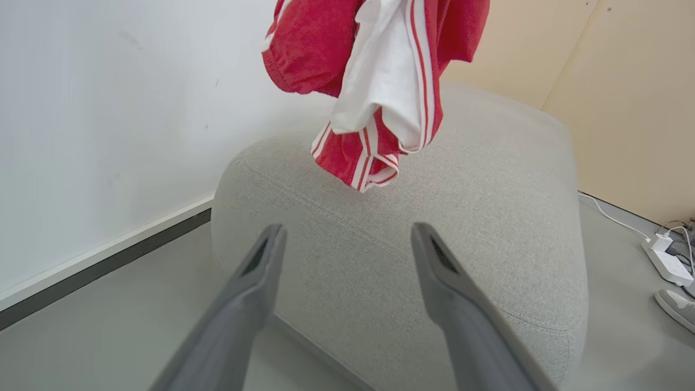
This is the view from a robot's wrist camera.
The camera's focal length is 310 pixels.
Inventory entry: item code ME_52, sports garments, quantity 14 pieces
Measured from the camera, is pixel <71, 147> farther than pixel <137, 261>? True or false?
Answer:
false
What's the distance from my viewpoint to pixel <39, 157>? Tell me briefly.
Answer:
Maybe 440mm.
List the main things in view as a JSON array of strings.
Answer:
["red and white garment", "grey upholstered seat", "two gripper fingers", "white power strip", "cables", "shoe", "white wall", "beige panel", "grey floor"]
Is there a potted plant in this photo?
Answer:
No, there isn't.
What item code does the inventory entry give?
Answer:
ME_52
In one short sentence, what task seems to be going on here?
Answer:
A gripper seems to be handling a garment near a padded seat.
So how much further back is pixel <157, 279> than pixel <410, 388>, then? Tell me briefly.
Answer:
Just about 232mm.
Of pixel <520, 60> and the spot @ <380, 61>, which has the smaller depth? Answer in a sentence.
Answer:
The spot @ <380, 61> is nearer the lens.
